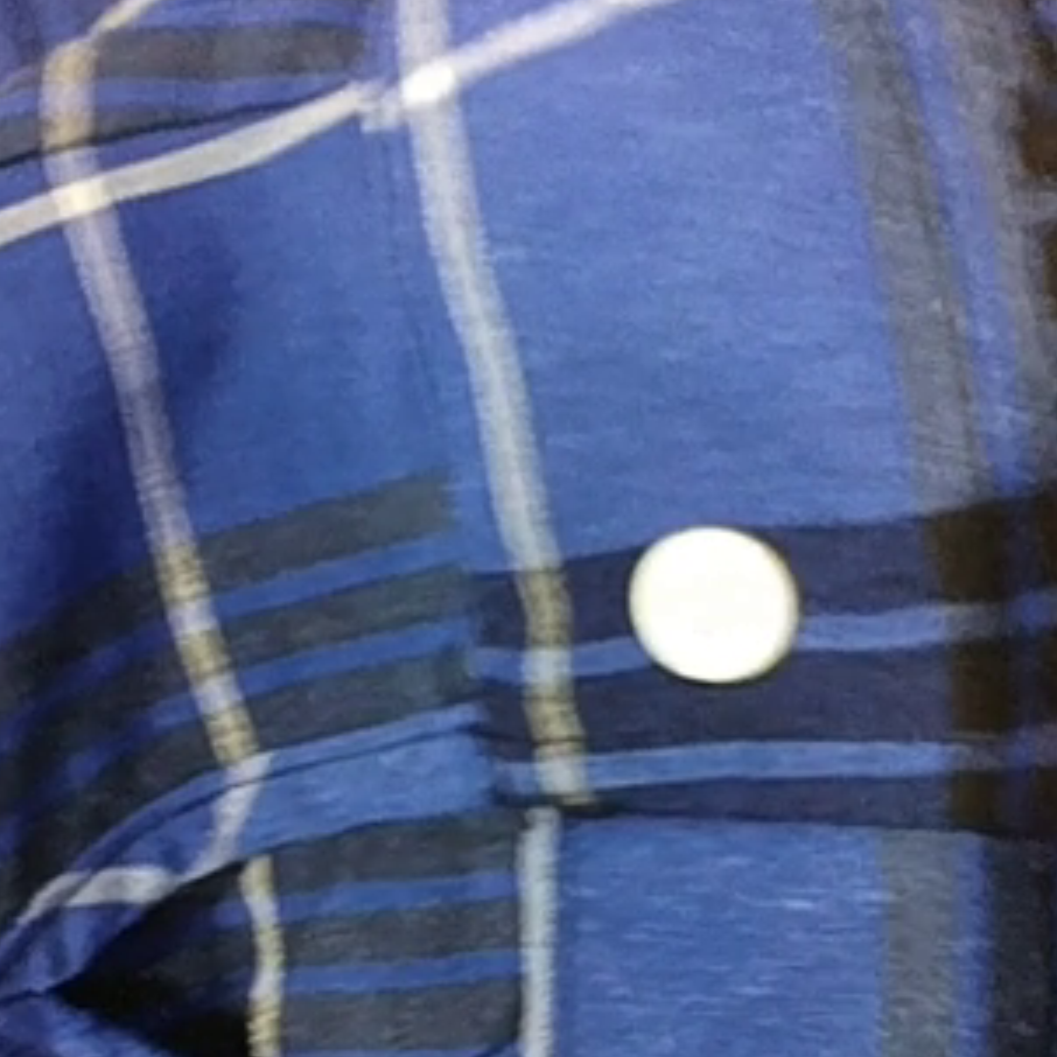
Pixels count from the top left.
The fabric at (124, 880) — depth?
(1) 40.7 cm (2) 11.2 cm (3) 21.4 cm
2

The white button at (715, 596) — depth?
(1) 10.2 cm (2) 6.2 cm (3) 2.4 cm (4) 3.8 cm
1

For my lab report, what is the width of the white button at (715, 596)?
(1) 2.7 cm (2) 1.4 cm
2

